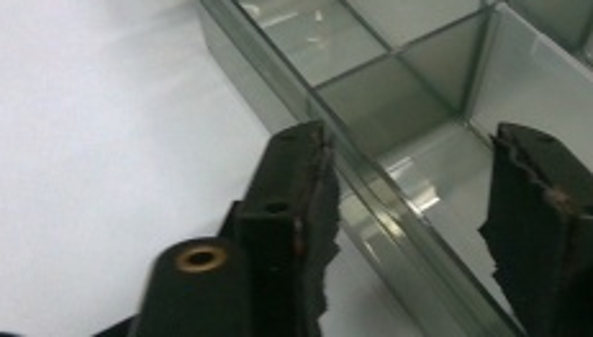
Which one's further back, the surface at (62, 39) or the surface at (412, 237)?
(A) the surface at (62, 39)
(B) the surface at (412, 237)
A
From where the camera is, is the surface at (327, 315) the more distant one compared to the surface at (93, 171)?
(A) Yes
(B) No
B
Check the photo: how much farther is the surface at (155, 65) than the surface at (460, 240)?
(A) 2.7 cm
(B) 3.9 cm
(C) 1.9 cm
(D) 5.5 cm
B
In this picture, how far from the camera is the surface at (586, 147)?
(A) 11.2 cm
(B) 7.6 cm
A
Straight-line distance, the surface at (412, 237) to the surface at (460, 240)?
(A) 2.7 cm
(B) 7.9 cm
(C) 4.6 cm
C
How far is the surface at (586, 147) located from the surface at (93, 171)?
(A) 11.9 cm
(B) 2.7 cm
(C) 1.3 cm
(D) 5.7 cm
A
Please compute the straight-line distance between the surface at (327, 315) and the surface at (155, 65).
(A) 15.4 cm
(B) 26.0 cm
(C) 44.1 cm
(D) 9.1 cm
D
